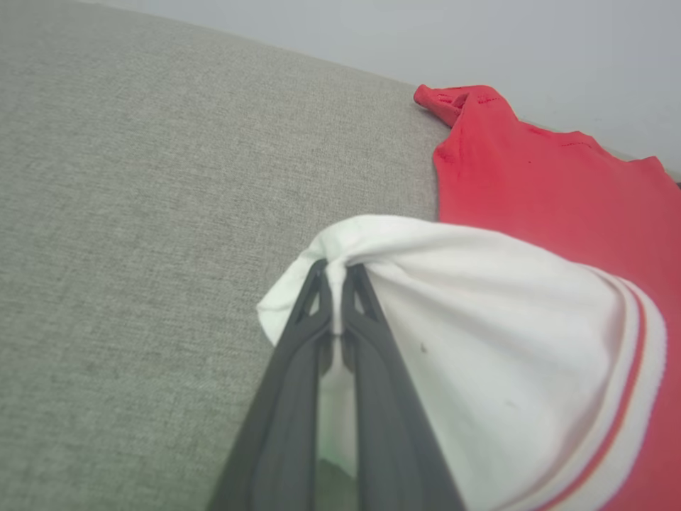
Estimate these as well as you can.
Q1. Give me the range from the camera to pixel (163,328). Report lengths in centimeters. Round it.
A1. 13 cm.

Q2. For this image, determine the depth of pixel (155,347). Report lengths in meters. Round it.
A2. 0.12 m.

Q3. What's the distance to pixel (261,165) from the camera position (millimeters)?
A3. 188 mm.

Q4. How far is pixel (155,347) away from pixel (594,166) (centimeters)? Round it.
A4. 35 cm.

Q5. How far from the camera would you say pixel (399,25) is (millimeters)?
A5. 444 mm.

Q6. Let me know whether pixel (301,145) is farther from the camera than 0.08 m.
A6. Yes.

